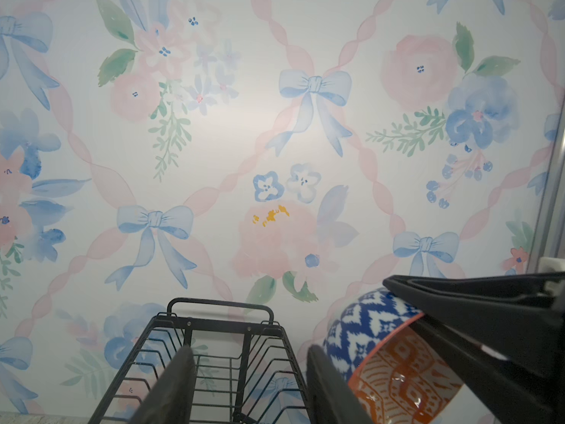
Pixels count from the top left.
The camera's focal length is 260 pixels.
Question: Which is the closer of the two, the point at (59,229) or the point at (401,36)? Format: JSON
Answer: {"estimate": "point at (59,229)"}

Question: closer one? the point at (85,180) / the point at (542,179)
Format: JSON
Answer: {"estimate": "point at (85,180)"}

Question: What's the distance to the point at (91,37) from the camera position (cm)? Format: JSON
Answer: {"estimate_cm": 41.7}

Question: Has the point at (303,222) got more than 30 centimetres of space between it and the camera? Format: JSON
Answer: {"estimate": true}

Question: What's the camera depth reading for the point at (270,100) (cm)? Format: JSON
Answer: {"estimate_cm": 49.8}

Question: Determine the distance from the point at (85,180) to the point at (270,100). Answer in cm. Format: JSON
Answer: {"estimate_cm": 37.8}

